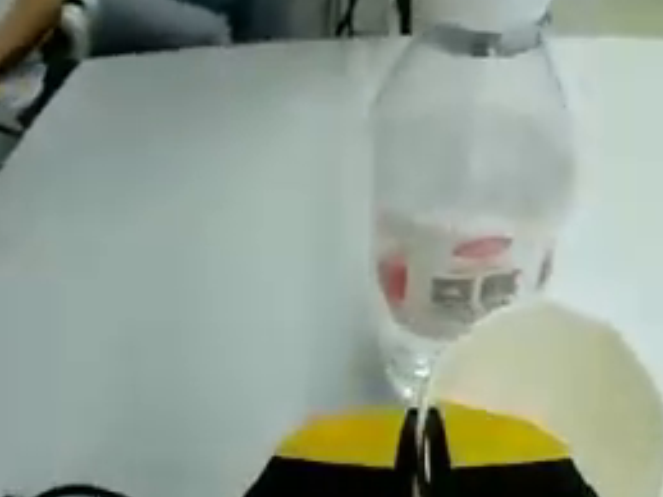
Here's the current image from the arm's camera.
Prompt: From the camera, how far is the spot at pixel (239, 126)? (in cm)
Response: 37.4 centimeters or so.

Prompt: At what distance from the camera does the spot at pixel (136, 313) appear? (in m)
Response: Estimated at 0.264 meters.

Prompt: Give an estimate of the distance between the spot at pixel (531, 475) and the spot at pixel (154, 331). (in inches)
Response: Looks like 8.4 inches.

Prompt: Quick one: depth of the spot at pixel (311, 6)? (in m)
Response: It's roughly 1.578 meters from the lens.

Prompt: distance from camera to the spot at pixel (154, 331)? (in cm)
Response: 25.7 centimeters, roughly.

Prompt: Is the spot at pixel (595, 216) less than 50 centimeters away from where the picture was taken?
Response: Yep.

